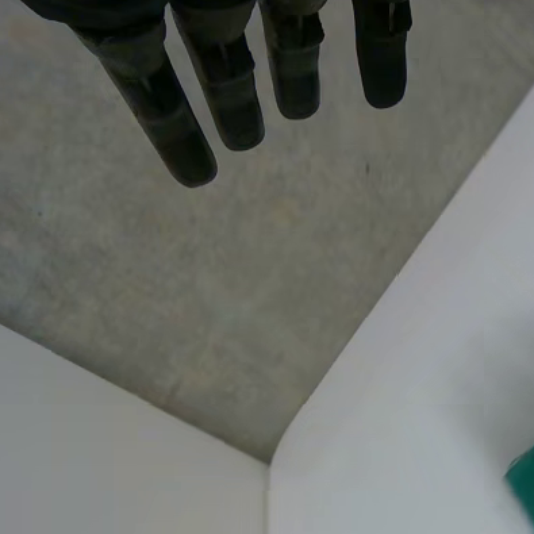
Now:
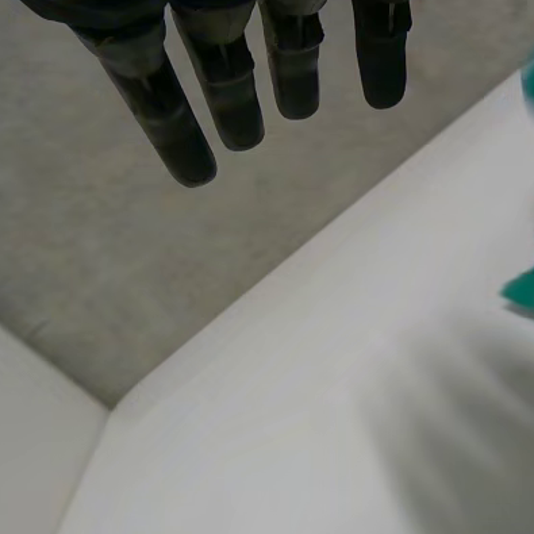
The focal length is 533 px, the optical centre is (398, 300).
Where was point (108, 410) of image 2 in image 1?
[266, 465]
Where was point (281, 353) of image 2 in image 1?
[484, 338]
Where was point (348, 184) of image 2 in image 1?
[464, 144]
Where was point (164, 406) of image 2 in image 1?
[339, 441]
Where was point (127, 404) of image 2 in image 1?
[287, 451]
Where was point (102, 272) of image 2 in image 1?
[224, 312]
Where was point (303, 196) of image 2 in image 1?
[418, 171]
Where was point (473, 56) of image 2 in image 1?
out of view
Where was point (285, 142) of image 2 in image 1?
[386, 114]
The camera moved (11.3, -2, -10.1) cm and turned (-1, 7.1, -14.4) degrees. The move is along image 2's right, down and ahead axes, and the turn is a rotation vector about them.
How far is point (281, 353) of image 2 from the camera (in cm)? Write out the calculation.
Same point in image 1: (484, 338)
Lens distortion: small
Without the rotation = (484, 338) rotated by (1, -7.1, 14.4) degrees = (407, 340)
Parallax in x = 407 − 281 = 126 px
Pixels from centre = 407 − 398 = 9 px
Depth = (focal length × move right − pixels from centre × move ahead) / parallax = (533 × 11.3 − 9 × (-10.1)) / 126 = (6022.9 − (-90.9)) / 126 = 6113.8 / 126 = 48.5 cm
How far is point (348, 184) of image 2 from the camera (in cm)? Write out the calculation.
Same point in image 1: (464, 144)
Lens distortion: small
Without the rotation = (464, 144) rotated by (1, -7.1, 14.4) degrees = (436, 149)
Parallax in x = 436 − 348 = 88 px
Pixels from centre = 436 − 398 = 38 px
Depth = (focal length × move right − pixels from centre × move ahead) / parallax = (533 × 11.3 − 38 × (-10.1)) / 88 = (6022.9 − (-383.8)) / 88 = 6406.7 / 88 = 72.8 cm
